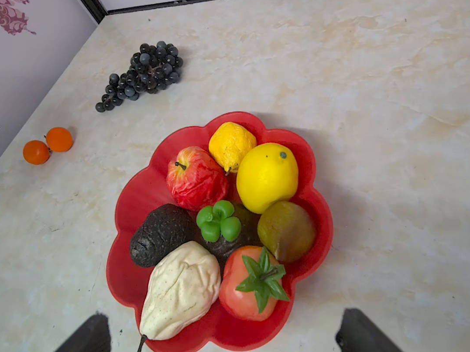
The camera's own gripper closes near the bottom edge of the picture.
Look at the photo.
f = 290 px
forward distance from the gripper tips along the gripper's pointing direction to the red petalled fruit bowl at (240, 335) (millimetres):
103
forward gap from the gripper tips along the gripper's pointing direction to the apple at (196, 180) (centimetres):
22.2
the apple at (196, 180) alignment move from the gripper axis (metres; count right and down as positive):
[-0.034, +0.074]
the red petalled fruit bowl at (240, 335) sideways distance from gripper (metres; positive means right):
+0.012
